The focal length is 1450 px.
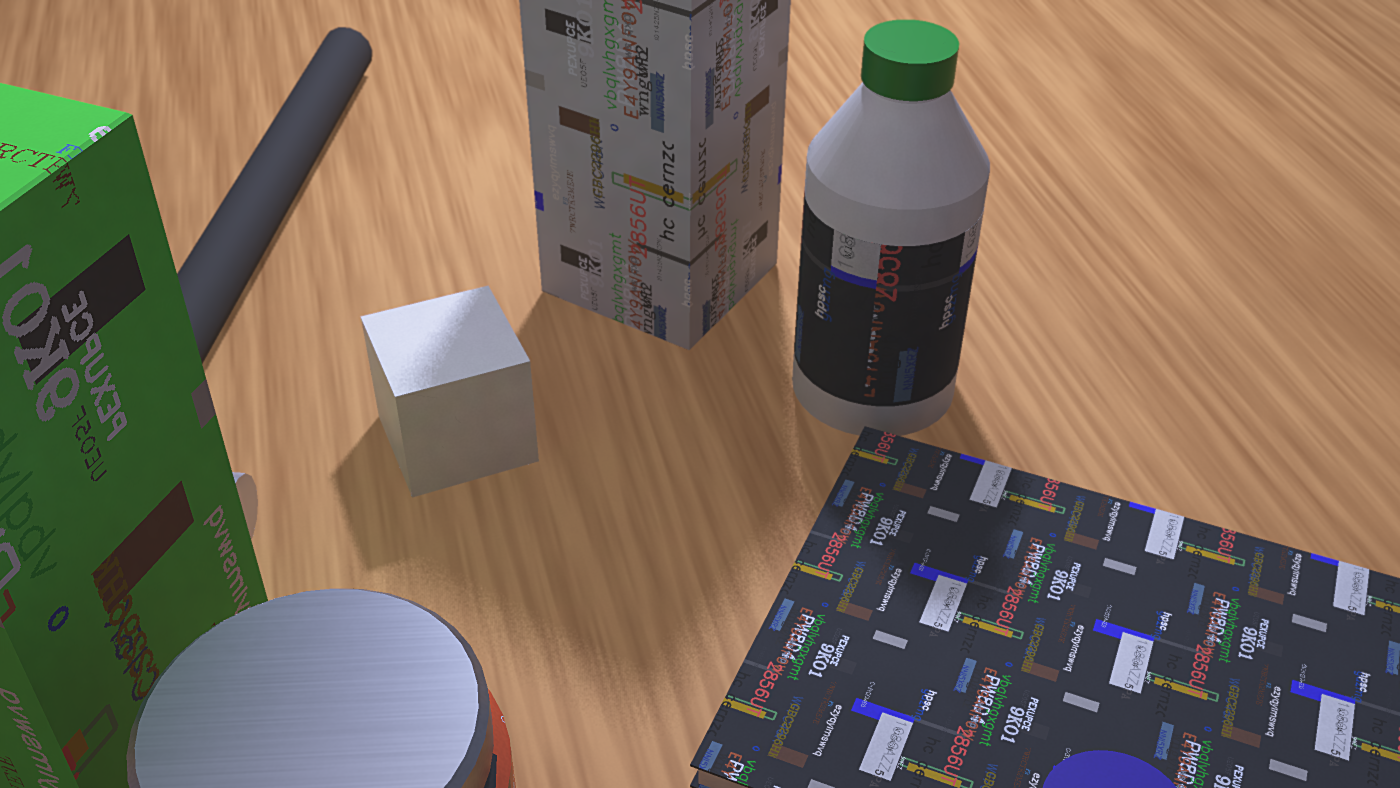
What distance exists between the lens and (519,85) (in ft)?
2.367

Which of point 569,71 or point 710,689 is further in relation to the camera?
point 569,71

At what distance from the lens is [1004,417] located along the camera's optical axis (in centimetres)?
53.6

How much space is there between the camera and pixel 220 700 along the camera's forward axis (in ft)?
0.965

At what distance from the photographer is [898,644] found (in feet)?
1.444

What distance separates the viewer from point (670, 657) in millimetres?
450

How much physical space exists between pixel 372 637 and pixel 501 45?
1.654ft

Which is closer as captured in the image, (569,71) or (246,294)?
(569,71)

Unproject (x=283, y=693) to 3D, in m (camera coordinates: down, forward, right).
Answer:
(0.061, 0.296, -0.085)

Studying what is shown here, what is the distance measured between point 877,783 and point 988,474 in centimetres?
13.3

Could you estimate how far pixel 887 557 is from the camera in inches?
18.39

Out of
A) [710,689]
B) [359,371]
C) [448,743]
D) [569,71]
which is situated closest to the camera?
[448,743]

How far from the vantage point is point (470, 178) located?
65.6cm

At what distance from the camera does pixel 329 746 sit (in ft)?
0.938

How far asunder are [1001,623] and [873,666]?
0.044 meters

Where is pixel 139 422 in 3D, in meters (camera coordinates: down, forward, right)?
(0.006, 0.329, -0.127)
